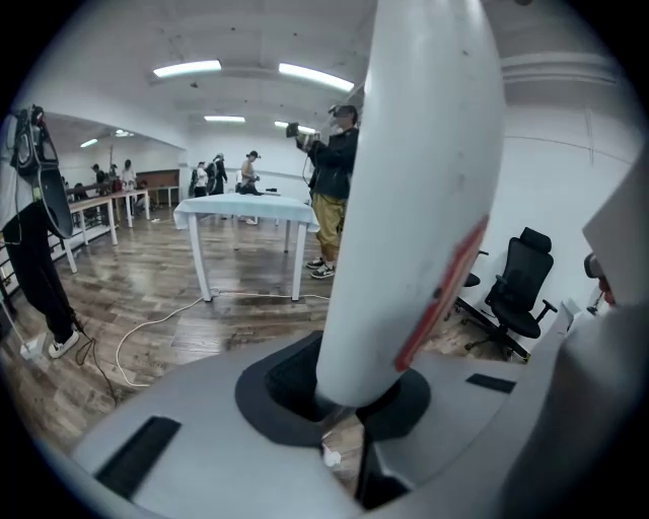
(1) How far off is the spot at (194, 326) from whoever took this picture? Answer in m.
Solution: 0.77
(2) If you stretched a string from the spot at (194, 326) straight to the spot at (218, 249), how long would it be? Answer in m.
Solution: 1.36
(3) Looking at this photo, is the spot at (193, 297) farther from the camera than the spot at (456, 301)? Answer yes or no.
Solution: No
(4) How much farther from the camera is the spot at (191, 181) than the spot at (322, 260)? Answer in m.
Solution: 1.65
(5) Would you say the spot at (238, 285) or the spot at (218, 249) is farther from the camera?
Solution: spot at (218, 249)
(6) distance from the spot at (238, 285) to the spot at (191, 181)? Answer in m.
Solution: 4.72
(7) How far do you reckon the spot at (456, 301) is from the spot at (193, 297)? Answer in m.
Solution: 2.76
